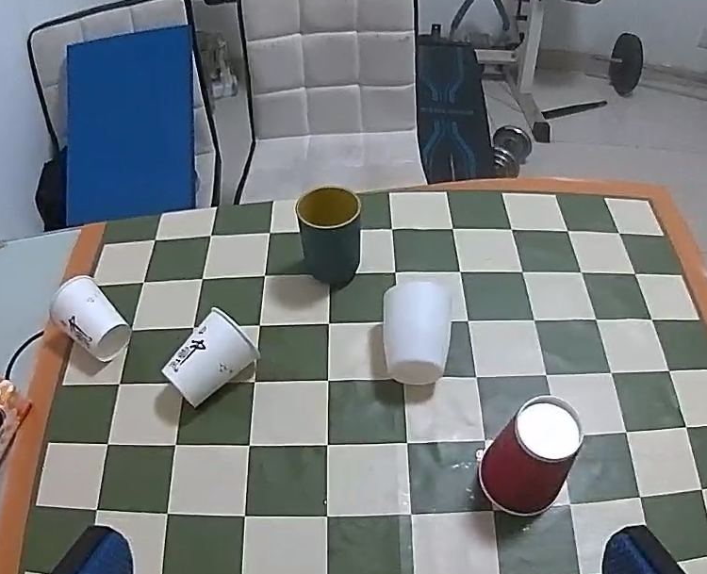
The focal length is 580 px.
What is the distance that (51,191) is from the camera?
47.38 inches

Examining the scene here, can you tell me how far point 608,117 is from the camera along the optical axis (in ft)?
7.384

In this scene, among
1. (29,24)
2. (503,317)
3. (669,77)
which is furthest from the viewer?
(669,77)

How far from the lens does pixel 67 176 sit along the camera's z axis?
1.225 metres

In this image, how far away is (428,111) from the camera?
1868mm

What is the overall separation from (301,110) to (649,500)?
1.141 metres

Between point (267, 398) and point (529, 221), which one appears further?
point (529, 221)

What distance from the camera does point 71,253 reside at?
76.0 cm

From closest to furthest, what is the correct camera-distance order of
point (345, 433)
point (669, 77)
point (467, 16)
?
1. point (345, 433)
2. point (467, 16)
3. point (669, 77)

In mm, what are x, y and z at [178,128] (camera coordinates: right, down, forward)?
(-372, -346, 1170)

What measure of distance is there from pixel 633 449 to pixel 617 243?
307mm

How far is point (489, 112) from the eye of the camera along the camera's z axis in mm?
2186

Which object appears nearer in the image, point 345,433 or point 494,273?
point 345,433

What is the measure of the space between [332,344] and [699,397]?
439 millimetres

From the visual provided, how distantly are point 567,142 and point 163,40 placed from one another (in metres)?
1.573

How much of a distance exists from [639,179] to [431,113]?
2.762ft

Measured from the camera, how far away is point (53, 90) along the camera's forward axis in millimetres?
1180

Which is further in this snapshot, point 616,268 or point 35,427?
point 616,268

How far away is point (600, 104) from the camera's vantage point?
90.73 inches

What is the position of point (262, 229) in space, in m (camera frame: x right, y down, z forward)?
(-0.121, -0.078, 0.766)

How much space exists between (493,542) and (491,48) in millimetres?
2219

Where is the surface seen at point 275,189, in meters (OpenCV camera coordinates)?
(-0.173, -0.219, 1.276)

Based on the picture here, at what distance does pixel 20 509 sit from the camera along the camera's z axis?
0.516 m
